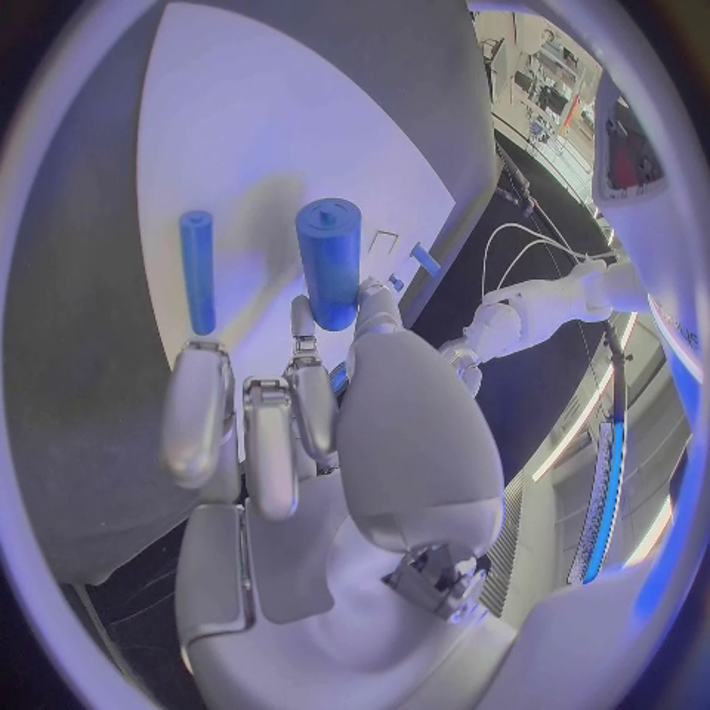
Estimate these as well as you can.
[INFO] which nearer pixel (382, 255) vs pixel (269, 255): pixel (269, 255)
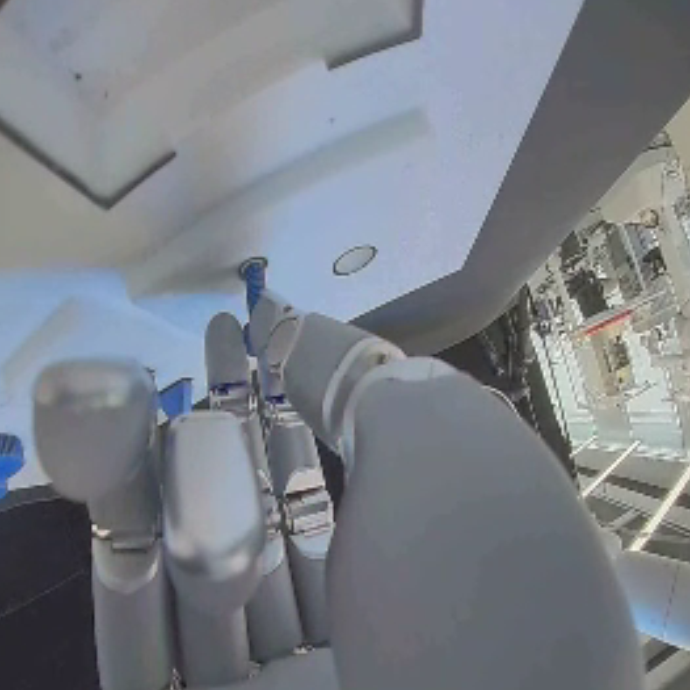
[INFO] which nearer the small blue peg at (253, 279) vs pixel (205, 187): pixel (205, 187)
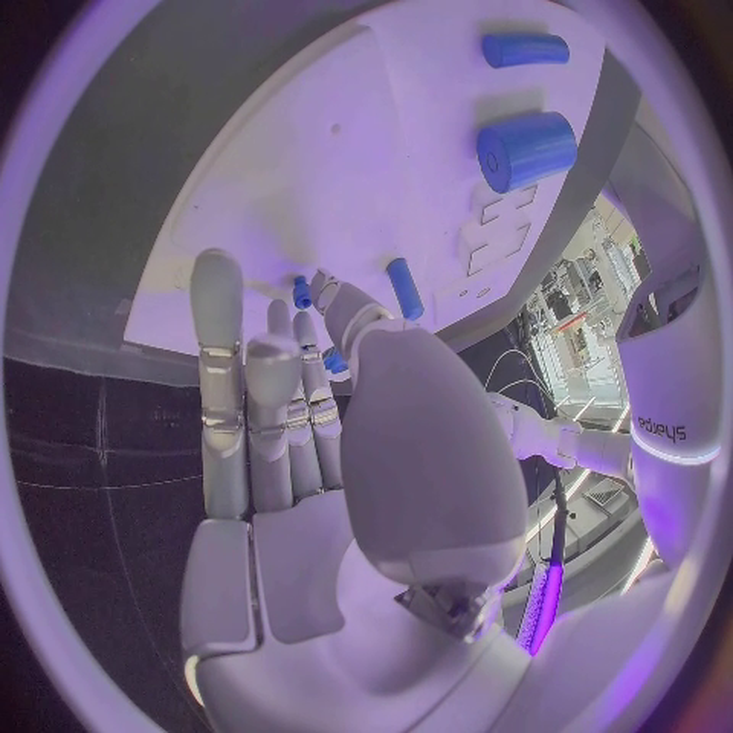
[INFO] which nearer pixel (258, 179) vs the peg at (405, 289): pixel (258, 179)
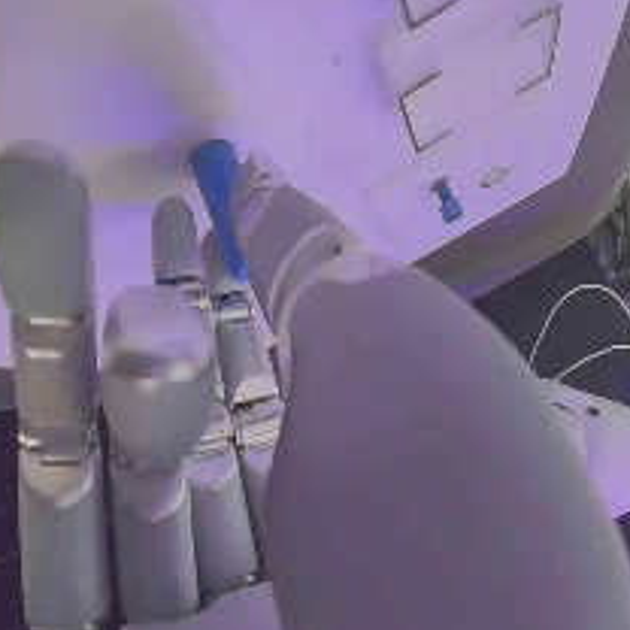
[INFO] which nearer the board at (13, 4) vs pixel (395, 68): the board at (13, 4)
